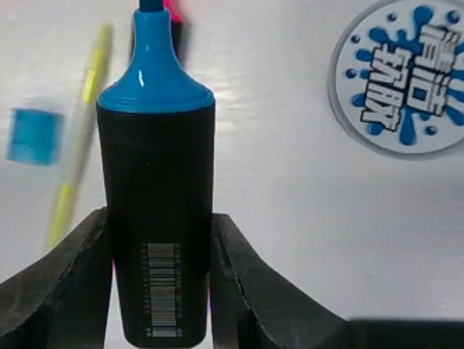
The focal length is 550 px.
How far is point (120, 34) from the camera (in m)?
0.306
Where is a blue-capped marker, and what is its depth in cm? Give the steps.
Position in the image: (157, 160)
Endpoints: (103, 164), (213, 164)
Size in the image = 213 - 103 = 110 px
Physical size ≈ 2.6 cm
Depth = focal length * physical size / size in the image = 550 * 2.6 / 110 = 13.0 cm
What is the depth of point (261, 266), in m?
0.103
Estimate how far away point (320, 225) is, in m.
0.285
